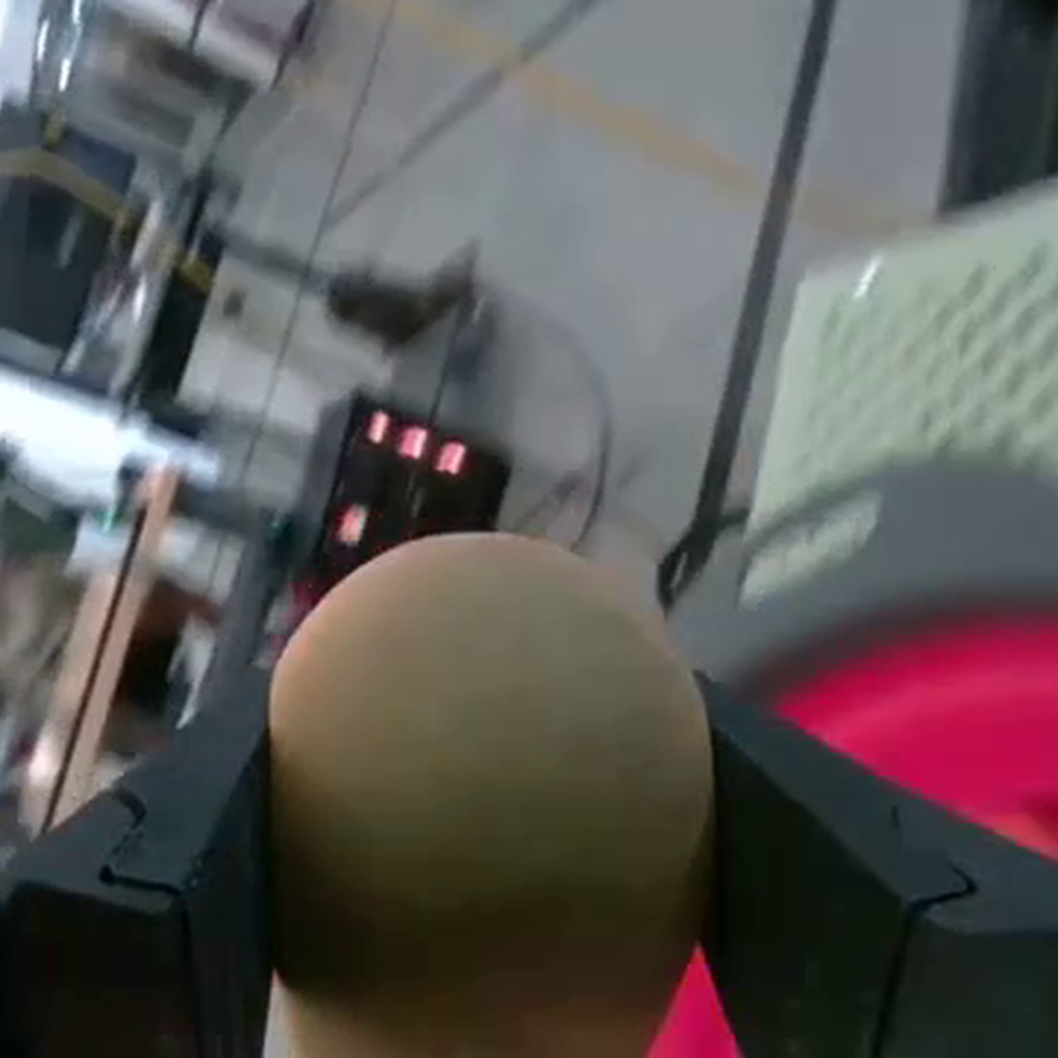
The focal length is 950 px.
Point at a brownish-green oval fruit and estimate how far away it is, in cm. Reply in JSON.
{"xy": [489, 724], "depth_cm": 7.9}
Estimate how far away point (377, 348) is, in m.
3.421
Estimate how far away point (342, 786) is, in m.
0.080
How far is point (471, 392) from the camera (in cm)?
297.5
